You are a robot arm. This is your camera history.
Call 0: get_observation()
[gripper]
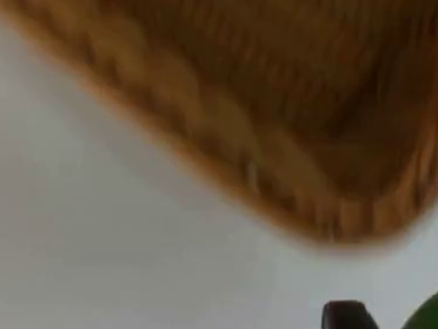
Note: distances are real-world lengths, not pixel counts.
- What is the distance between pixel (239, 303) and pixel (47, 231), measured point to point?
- approx. 0.074 metres
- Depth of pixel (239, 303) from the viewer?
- approx. 0.263 metres
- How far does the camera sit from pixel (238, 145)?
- approx. 0.201 metres
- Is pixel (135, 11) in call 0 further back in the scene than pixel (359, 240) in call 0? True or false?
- true
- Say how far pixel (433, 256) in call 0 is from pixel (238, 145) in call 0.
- approx. 0.106 metres
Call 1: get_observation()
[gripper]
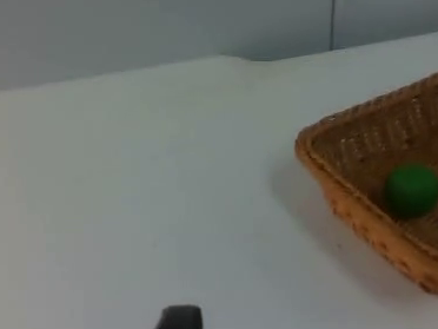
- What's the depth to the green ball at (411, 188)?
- approx. 0.569 metres
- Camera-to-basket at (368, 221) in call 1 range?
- approx. 0.533 metres
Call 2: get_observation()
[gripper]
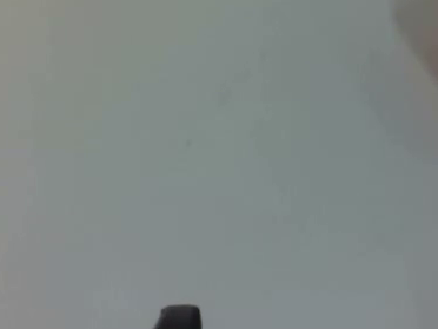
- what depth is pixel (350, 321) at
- approx. 0.425 metres
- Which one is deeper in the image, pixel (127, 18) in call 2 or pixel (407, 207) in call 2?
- pixel (127, 18) in call 2
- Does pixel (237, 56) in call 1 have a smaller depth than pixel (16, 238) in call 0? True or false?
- false
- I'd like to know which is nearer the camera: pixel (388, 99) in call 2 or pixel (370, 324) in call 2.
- pixel (370, 324) in call 2
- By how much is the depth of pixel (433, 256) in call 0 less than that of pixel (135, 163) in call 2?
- 0.233 metres
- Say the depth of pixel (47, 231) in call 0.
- approx. 0.262 metres
